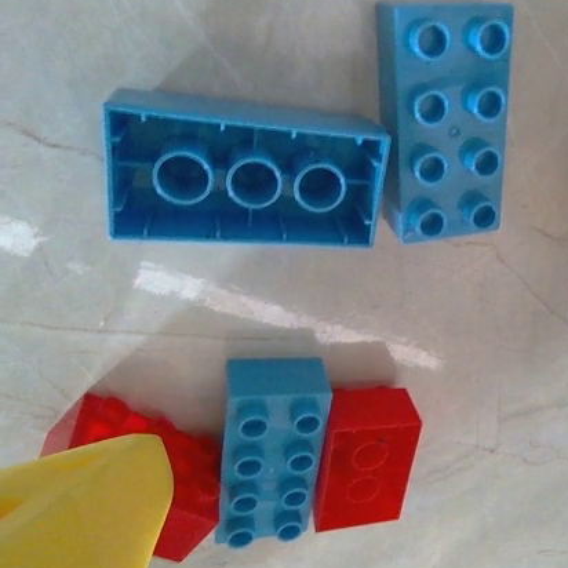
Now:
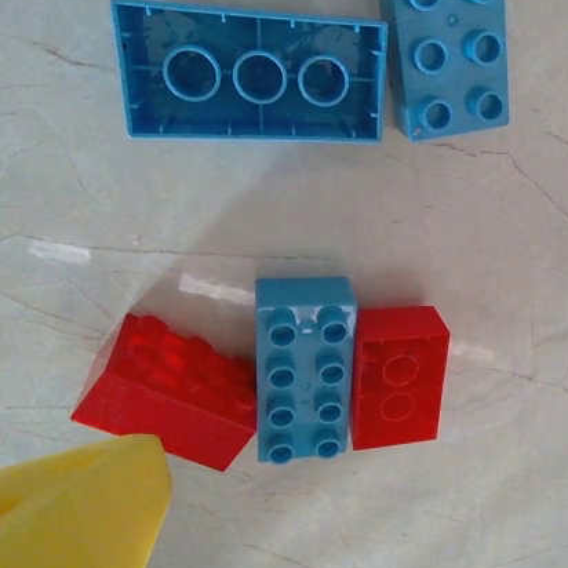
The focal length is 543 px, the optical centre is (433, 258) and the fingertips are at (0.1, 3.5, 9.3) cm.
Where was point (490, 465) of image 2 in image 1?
[445, 530]
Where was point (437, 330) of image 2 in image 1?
[410, 420]
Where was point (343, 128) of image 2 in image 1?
[335, 229]
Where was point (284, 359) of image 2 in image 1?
[253, 448]
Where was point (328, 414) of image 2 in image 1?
[293, 499]
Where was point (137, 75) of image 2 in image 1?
[122, 170]
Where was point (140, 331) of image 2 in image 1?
[100, 416]
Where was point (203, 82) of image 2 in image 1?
[193, 181]
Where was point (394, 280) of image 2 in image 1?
[368, 361]
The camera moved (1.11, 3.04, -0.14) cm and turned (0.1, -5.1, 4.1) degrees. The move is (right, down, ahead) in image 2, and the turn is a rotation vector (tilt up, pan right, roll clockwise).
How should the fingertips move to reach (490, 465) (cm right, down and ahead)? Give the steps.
Match in image 1: (445, 530)
Lens distortion: small
Corrected for the turn = (445, 530) rotated by (-0.1, 5.1, -4.1) degrees = (513, 530)
Disparity in y = 530 − 465 = 65 px
Pixels from centre = 530 − 258 = 272 px
Depth = (focal length × move down − pixels from centre × move ahead) ÷ disparity = (543 × 3.04 − 272 × (-0.14)) ÷ 65 = (1650.72 − (-38.08)) ÷ 65 = 1688.8 ÷ 65 = 26.0 cm
Right of the camera = (x − centre x) × depth ÷ focal length = (490 − 433) × 26.0 ÷ 543 = 2.7 cm
Down from the camera = (y − centre y) × depth ÷ focal length = (465 − 258) × 26.0 ÷ 543 = 9.9 cm
From the fingertips = (right, down, depth) − fingertips = (2.7, 9.9, 26.0) − (0.1, 3.5, 9.3) = (2.6, 6.4, 16.7) cm
Between the fingers? no
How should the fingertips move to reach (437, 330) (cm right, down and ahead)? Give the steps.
Match in image 1: (410, 420)
Lens distortion: small
Corrected for the turn = (410, 420) rotated by (-0.1, 5.1, -4.1) degrees = (470, 421)
Disparity in y = 421 − 330 = 91 px
Pixels from centre = 421 − 258 = 163 px
Depth = (focal length × move down − pixels from centre × move ahead) ÷ disparity = (543 × 3.04 − 163 × (-0.14)) ÷ 91 = (1650.72 − (-22.82)) ÷ 91 = 1673.54 ÷ 91 = 18.4 cm
Right of the camera = (x − centre x) × depth ÷ focal length = (437 − 433) × 18.4 ÷ 543 = 0.1 cm
Down from the camera = (y − centre y) × depth ÷ focal length = (330 − 258) × 18.4 ÷ 543 = 2.4 cm
From the fingertips = (right, down, depth) − fingertips = (0.1, 2.4, 18.4) − (0.1, 3.5, 9.3) = (0.0, -1.1, 9.1) cm
Between the fingers? no
